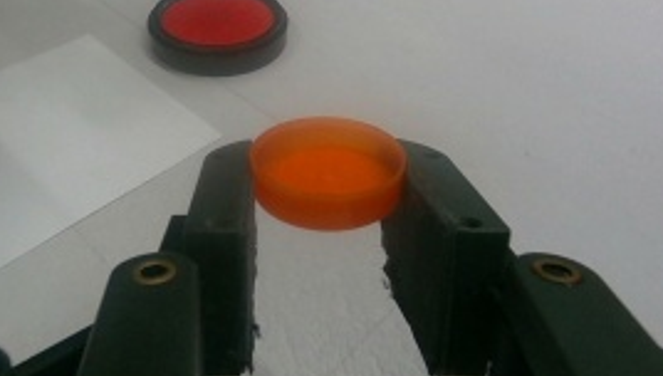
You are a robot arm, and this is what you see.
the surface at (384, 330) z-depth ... 165mm
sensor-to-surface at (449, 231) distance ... 74mm
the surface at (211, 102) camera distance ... 229mm
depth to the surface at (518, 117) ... 241mm
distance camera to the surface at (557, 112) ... 246mm
